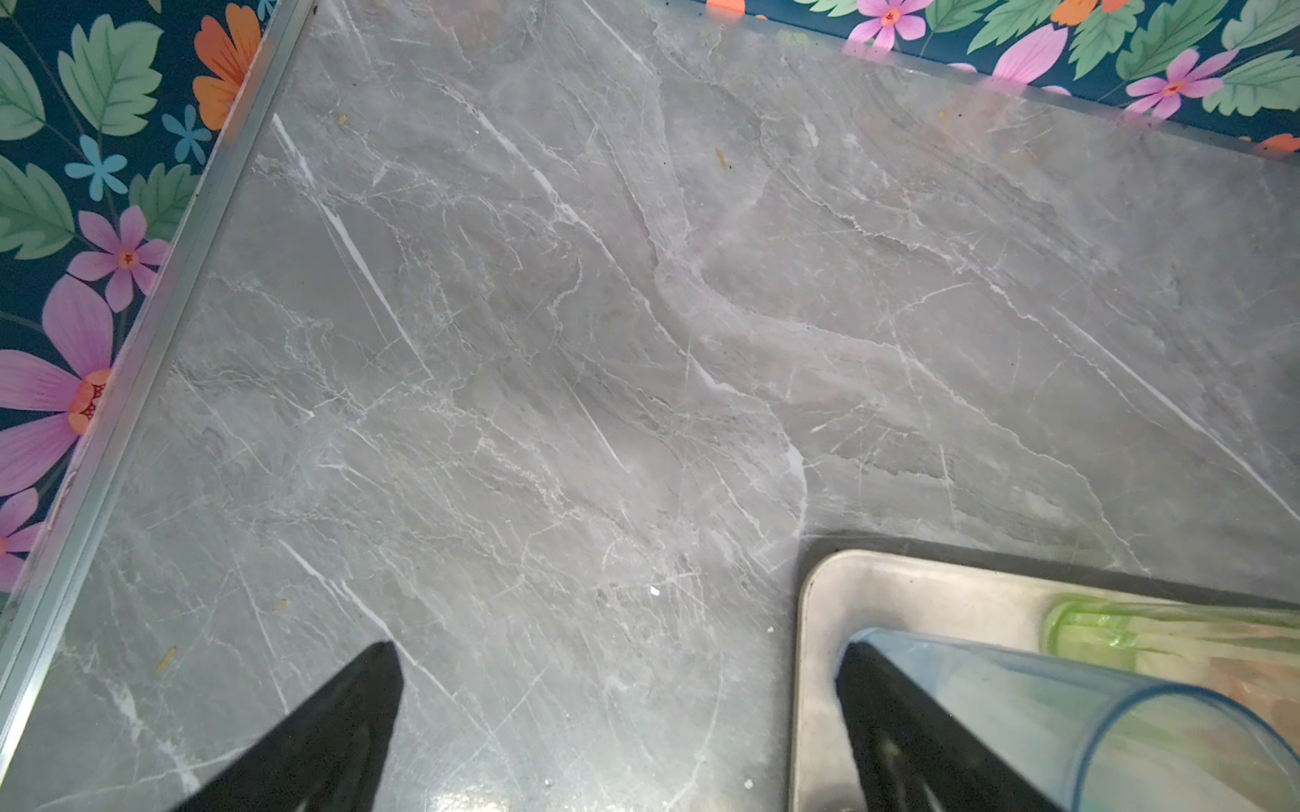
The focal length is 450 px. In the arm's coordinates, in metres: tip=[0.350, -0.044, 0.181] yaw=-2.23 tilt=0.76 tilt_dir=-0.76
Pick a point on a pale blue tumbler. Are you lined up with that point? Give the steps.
Pale blue tumbler: pixel (1160, 745)
Where the gripper would land if it went straight down: (591, 599)
Error right in the picture ≈ 0.157 m
Error up in the picture ≈ -0.028 m
Picture right, in the arm's axes = (cos(yaw), sin(yaw)) = (cos(-2.23), sin(-2.23)) = (-0.612, -0.790)
Picture up, in the arm's axes = (-sin(yaw), cos(yaw)) = (0.790, -0.612)
Move = error right · picture right + error up · picture up = 0.157 · (-0.612, -0.790) + (-0.028) · (0.790, -0.612) = (-0.118, -0.107) m
Goal = tip + move = (0.350, -0.044) + (-0.118, -0.107) = (0.232, -0.151) m
Length of the move = √((-0.118)² + (-0.107)²) = 0.159 m
Lined up (within 0.02 m)? 0.159 ≥ 0.02, so no
